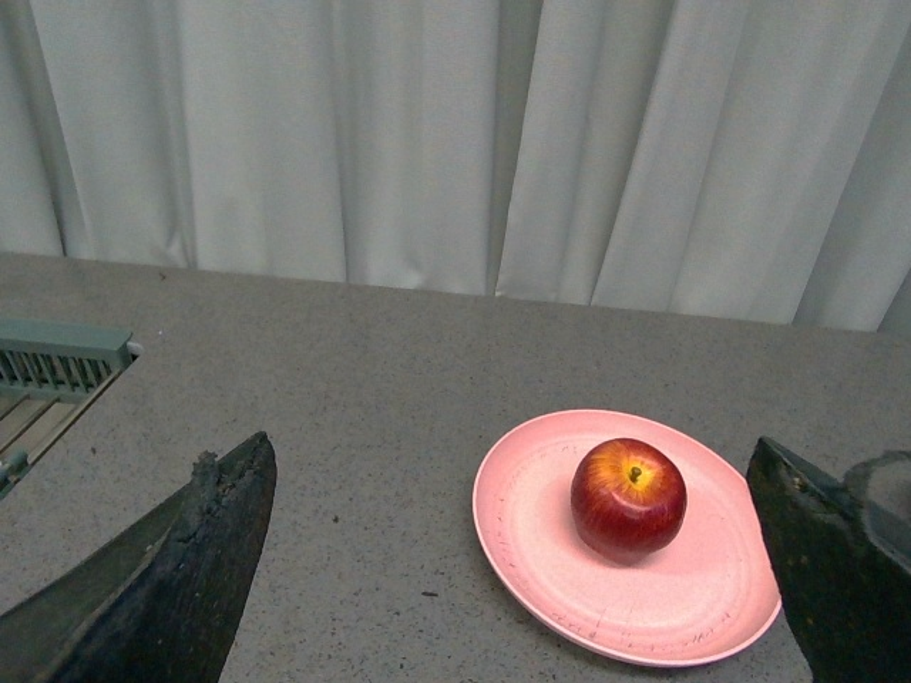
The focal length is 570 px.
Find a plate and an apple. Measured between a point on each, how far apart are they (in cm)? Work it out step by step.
Plate: at (701, 598), depth ~ 39.1 cm
Apple: at (628, 494), depth ~ 38.3 cm
Difference in the image plane ~ 9.2 cm
Depth difference = 39.1 - 38.3 = 0.8 cm
Straight-line distance = sqrt(difference in the image plane**2 + depth difference**2) = sqrt(9.2**2 + 0.8**2) = 9.2 cm
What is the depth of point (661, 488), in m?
0.385
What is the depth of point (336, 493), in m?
0.460
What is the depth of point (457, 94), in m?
0.621
